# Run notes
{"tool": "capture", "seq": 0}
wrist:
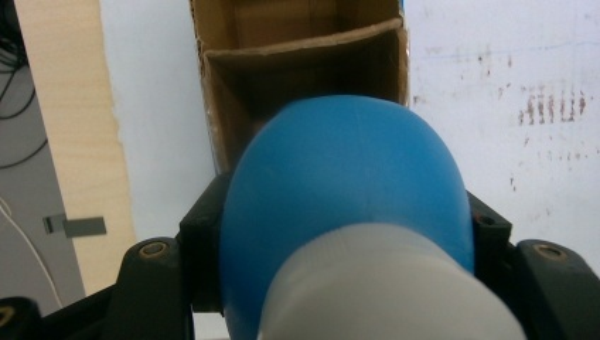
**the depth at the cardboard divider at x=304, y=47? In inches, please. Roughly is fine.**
around 6 inches

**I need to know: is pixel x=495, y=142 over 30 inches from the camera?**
nope

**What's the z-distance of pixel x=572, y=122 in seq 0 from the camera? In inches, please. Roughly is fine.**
around 13 inches

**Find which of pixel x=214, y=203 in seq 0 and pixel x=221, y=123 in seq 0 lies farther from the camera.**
pixel x=221, y=123 in seq 0

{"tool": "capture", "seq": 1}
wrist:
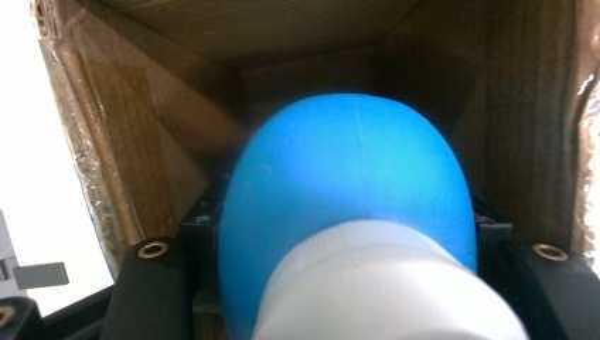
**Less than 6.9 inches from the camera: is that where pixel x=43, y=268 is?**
nope

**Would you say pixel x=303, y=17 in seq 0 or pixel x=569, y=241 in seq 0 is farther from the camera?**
pixel x=569, y=241 in seq 0

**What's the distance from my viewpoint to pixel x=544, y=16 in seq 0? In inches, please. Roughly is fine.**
around 12 inches

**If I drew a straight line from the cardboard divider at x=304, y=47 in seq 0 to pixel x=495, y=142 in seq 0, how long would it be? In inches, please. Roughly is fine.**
around 11 inches

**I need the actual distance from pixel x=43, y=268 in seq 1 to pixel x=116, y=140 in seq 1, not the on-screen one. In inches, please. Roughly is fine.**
around 11 inches

